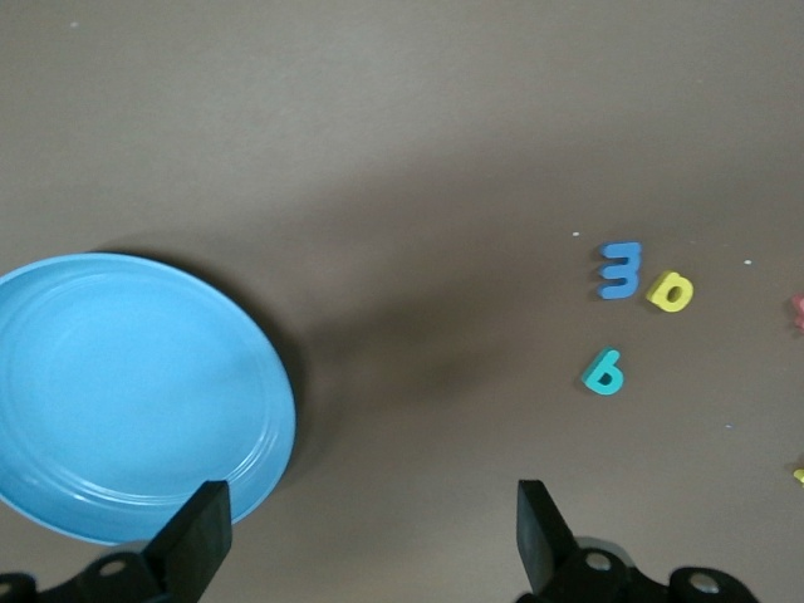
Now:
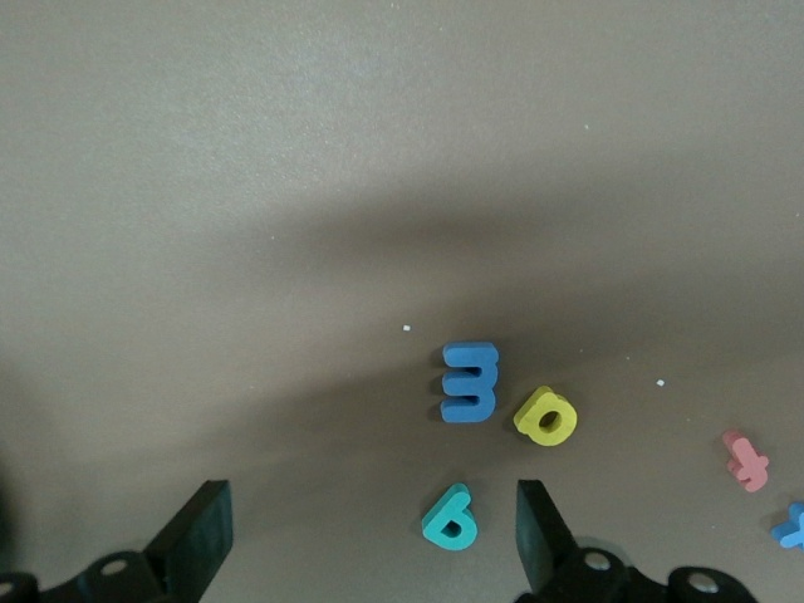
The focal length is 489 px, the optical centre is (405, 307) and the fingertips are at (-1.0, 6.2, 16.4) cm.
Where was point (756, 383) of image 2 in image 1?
out of view
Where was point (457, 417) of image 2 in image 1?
[612, 294]
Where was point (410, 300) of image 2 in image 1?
[578, 214]
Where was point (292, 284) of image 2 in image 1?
[490, 206]
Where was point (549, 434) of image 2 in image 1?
[673, 303]
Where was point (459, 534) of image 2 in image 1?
[610, 382]
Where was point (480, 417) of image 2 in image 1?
[627, 293]
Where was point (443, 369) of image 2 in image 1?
[601, 261]
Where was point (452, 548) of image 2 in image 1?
[605, 393]
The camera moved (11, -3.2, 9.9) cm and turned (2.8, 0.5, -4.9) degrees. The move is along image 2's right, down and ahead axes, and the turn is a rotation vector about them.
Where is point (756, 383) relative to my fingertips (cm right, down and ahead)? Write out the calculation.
Same point in image 1: out of view, so can't triangulate
Depth by eye ~ 23.4 cm
Right of the camera ~ 17.0 cm
Down from the camera ~ 3.7 cm
From the fingertips = (right, down, depth) - fingertips = (17.0, 3.7, 23.4) - (-1.0, 6.2, 16.4) = (18.0, -2.5, 7.0) cm
Between the fingers? no
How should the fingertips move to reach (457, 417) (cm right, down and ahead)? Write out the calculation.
Same point in image 1: (612, 294)
Lens distortion: small
Corrected for the turn = (612, 294) rotated by (-2.8, -0.5, 4.9) degrees = (606, 335)
Shift in x = 606 - 457 = 149 px
Pixels from centre = 606 - 405 = 201 px
Depth = (focal length * move right - pixels from centre * move ahead) / shift = (489 * 11 - 201 * 9.9) / 149 = (5379 - 1989.9) / 149 = 3389.1 / 149 = 22.7 cm
Right of the camera = (x - centre x) * depth / focal length = (457 - 405) * 22.7 / 489 = 2.4 cm
Down from the camera = (y - centre y) * depth / focal length = (417 - 307) * 22.7 / 489 = 5.1 cm
From the fingertips = (right, down, depth) - fingertips = (2.4, 5.1, 22.7) - (-1.0, 6.2, 16.4) = (3.4, -1.1, 6.3) cm
Between the fingers? no
